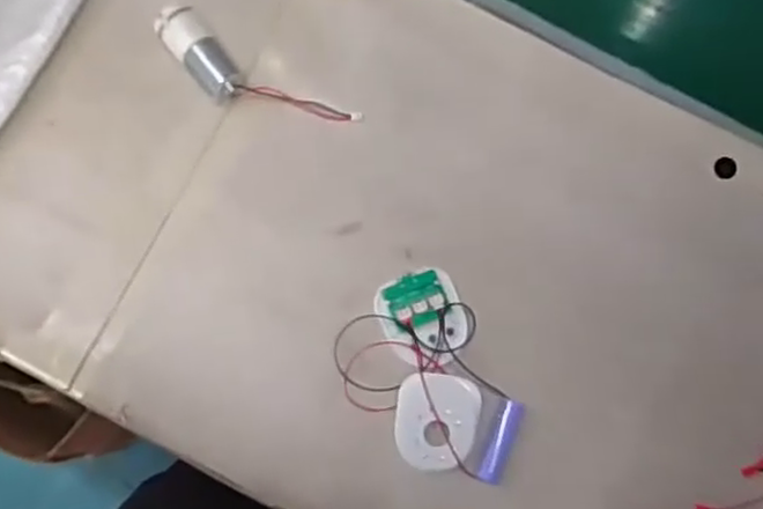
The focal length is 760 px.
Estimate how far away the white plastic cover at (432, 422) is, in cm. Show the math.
Edge pixels: (438, 372), (438, 472)
True span ≈ 5.8 cm
Span in the image = 472 − 372 = 100 px
Distance from the camera = focal length × true span ÷ span in the image = 760 × 5.8 ÷ 100 = 44.1 cm
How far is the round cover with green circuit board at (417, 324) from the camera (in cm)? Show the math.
Edge pixels: (402, 275), (447, 363)
True span ≈ 5.8 cm
Span in the image = √((447 − 402)² + (363 − 275)²) = 99 px
Distance from the camera = focal length × true span ÷ span in the image = 760 × 5.8 ÷ 99 = 44.5 cm
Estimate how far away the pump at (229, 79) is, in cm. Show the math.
Edge pixels: (165, 8), (347, 122)
True span ≈ 13.0 cm
Span in the image = √((347 − 165)² + (122 − 8)²) = 215 px
Distance from the camera = focal length × true span ÷ span in the image = 760 × 13.0 ÷ 215 = 46.0 cm
